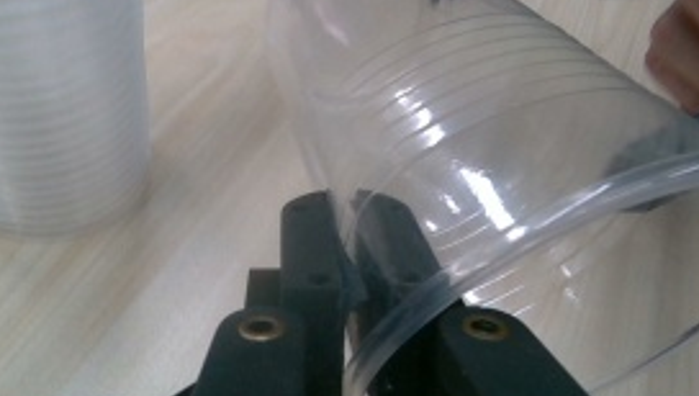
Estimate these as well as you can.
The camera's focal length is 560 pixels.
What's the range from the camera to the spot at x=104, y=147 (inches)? Around 7 inches.
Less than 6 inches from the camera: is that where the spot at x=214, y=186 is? No.
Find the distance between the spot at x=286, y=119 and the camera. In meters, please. Around 0.24 meters.
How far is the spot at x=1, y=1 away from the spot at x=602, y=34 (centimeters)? Around 33 centimeters.
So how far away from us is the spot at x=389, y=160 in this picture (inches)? Around 4 inches.
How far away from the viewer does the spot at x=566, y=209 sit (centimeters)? Around 8 centimeters.
